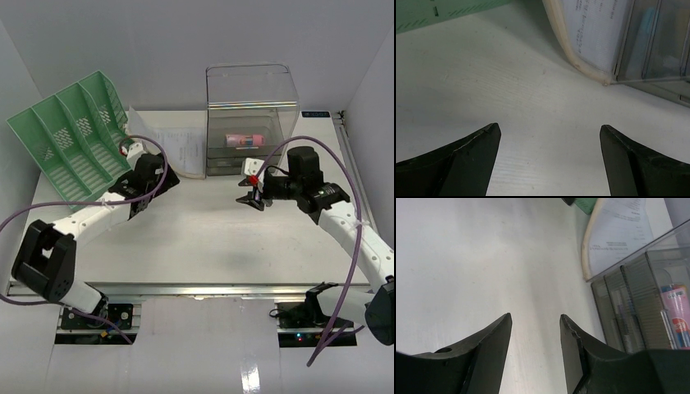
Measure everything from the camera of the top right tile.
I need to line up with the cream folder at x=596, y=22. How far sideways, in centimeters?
right 6.1
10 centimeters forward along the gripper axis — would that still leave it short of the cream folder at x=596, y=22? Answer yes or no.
Yes
